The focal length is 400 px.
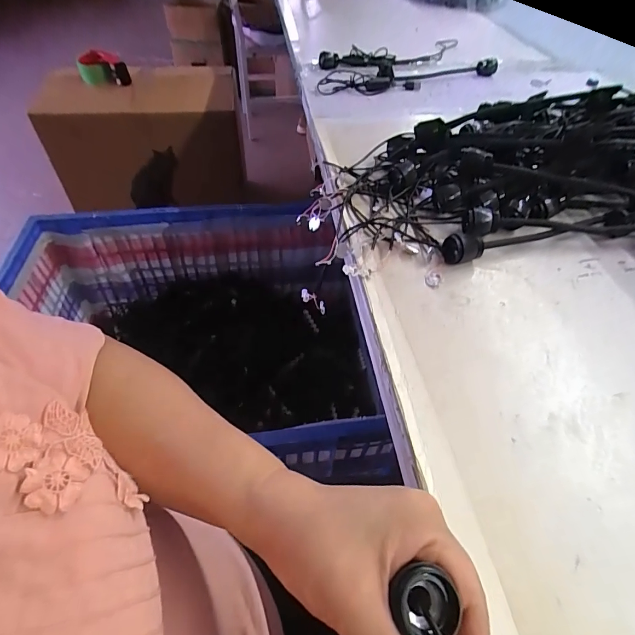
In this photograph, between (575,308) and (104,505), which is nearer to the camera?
(104,505)

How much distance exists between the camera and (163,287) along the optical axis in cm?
112.4

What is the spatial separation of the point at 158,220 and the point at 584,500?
1.002m

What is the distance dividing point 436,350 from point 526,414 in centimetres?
7.8

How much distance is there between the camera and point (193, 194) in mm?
1456

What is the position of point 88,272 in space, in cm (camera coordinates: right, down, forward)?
(-59.3, -11.7, 102.6)

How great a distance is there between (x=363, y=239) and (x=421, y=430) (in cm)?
20.9

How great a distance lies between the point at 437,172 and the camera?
18.70 inches

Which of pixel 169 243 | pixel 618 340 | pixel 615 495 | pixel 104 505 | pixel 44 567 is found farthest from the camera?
pixel 169 243

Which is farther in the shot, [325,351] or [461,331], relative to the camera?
[325,351]

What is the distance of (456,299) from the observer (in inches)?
14.08

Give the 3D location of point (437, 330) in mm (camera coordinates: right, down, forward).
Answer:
(100, 11, 333)

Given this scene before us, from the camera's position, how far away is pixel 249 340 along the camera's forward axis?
1.018 meters

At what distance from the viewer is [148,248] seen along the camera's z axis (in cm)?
103.9

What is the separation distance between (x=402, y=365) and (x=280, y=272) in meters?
0.853

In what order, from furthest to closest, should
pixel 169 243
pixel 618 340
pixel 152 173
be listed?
1. pixel 152 173
2. pixel 169 243
3. pixel 618 340

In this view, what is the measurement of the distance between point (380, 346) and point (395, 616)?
0.613 ft

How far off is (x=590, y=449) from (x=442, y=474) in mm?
105

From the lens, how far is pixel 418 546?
171 millimetres

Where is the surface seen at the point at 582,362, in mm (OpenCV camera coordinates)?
(209, 36, 313)

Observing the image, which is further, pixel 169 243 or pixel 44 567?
pixel 169 243

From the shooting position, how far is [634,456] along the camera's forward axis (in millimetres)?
262

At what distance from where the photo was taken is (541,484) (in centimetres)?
24.7
